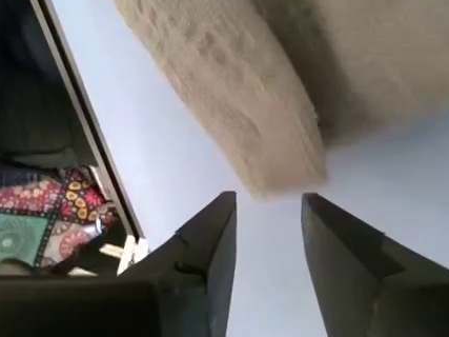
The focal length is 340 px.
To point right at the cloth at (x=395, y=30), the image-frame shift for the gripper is up.
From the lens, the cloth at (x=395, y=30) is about 10 cm away.
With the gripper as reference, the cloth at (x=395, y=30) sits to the right.
